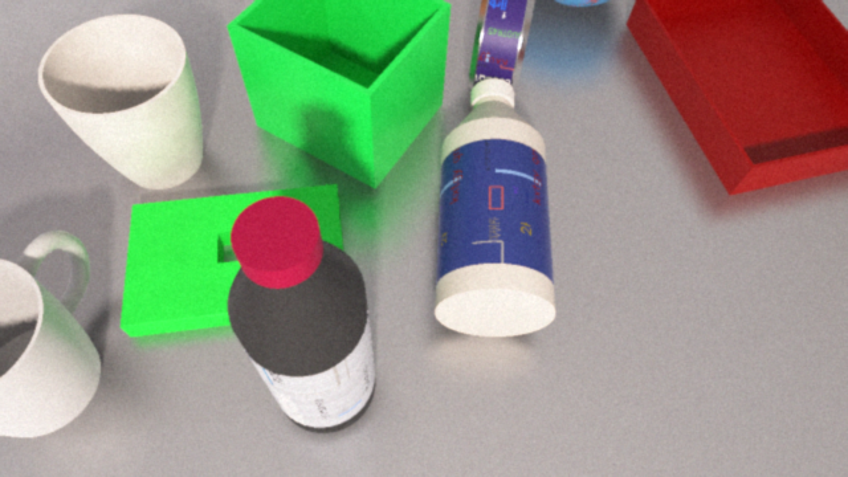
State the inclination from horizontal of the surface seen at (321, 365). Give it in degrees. 90°
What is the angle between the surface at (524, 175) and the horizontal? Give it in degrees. 24°
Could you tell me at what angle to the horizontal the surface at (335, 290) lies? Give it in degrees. 66°
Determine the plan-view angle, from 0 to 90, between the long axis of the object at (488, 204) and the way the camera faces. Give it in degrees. 1°
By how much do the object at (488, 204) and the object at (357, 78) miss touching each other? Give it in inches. 1.0 inches
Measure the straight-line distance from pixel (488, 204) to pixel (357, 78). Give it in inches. 7.4 inches
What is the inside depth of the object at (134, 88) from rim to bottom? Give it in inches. 3.5 inches
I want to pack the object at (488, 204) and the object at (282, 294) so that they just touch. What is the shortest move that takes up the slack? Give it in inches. 1.6 inches
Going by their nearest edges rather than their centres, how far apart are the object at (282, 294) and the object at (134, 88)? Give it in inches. 5.3 inches
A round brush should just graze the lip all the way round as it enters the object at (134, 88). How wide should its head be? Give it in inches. 3.0 inches
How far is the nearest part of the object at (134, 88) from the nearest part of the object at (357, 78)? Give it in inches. 1.1 inches
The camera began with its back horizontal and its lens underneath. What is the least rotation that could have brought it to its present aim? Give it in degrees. 30°
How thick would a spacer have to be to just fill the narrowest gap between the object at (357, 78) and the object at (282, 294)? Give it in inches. 4.4 inches
